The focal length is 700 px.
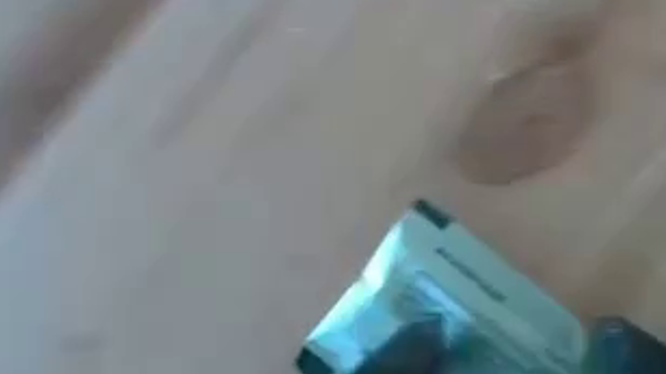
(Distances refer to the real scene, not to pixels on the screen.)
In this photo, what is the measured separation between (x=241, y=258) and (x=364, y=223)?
0.02 m

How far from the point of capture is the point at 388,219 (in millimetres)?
104

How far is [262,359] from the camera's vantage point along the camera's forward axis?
0.349ft

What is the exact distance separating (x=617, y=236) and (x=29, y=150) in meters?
0.09

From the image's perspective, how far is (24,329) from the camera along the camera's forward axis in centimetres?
11.8

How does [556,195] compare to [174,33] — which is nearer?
[556,195]

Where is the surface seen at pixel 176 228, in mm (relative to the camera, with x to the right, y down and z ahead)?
(-23, 7, 114)

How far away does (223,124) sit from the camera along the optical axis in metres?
0.11

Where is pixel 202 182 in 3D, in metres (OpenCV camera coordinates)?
(-0.019, 0.000, 0.114)

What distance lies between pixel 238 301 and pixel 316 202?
1.9 centimetres

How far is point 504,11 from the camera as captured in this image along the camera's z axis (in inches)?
4.10

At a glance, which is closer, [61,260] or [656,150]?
[656,150]

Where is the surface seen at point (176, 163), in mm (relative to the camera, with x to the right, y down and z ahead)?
(-24, -3, 115)

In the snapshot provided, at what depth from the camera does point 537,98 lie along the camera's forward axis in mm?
101

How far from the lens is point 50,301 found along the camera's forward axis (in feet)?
0.39

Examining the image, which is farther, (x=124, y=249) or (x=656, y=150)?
(x=124, y=249)

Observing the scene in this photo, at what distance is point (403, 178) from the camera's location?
4.13 inches

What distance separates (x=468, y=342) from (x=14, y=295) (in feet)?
0.24

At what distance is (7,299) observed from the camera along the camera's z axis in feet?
0.39

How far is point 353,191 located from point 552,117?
3.2cm
